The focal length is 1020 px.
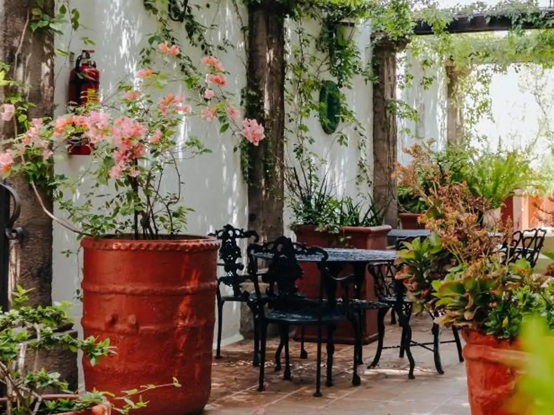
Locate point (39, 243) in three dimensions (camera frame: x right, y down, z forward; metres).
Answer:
(-1.24, 0.18, 5.47)

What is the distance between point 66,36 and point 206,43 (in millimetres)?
1687

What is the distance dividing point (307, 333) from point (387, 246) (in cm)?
144

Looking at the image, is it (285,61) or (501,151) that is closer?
(285,61)

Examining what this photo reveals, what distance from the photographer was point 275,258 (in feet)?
20.7

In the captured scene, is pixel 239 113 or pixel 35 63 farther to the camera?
pixel 239 113

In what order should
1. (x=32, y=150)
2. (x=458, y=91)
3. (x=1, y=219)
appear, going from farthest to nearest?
(x=458, y=91), (x=32, y=150), (x=1, y=219)

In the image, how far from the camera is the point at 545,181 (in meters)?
14.5

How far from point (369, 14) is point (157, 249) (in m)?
4.35

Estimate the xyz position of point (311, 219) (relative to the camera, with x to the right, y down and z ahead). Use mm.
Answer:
(294, 100, 8658)

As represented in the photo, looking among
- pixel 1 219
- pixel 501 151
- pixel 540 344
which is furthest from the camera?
pixel 501 151

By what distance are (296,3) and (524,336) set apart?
777 centimetres

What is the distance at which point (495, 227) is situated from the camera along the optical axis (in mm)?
6069

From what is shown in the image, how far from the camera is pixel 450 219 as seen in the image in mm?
4093

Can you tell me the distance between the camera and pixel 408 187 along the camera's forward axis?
9.49m

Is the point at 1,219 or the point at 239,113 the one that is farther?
the point at 239,113

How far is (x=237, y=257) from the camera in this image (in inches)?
281

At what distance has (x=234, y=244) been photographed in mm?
7021

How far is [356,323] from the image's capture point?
6.47 m

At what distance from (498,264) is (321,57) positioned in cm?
569

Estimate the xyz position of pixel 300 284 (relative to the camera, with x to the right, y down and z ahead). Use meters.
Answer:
(0.20, 0.61, 8.24)

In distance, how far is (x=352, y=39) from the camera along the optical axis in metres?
9.71

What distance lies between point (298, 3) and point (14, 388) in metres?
5.59
